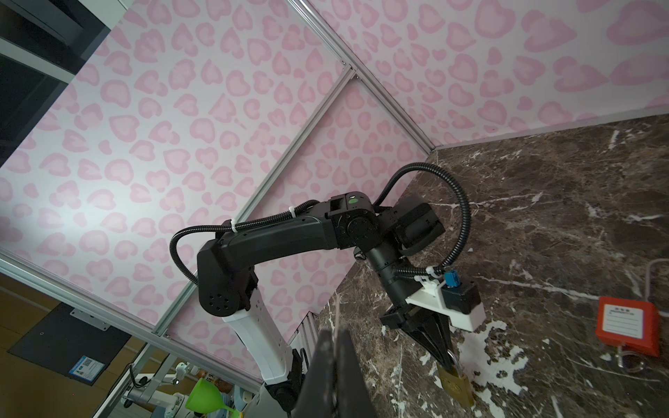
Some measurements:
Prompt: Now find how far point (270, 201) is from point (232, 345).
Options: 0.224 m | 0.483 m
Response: 0.483 m

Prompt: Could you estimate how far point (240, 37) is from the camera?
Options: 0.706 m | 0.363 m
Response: 0.706 m

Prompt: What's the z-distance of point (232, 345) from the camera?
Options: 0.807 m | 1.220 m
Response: 0.807 m

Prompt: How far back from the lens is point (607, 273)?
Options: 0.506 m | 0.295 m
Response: 0.295 m

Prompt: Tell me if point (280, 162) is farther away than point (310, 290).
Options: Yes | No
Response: No

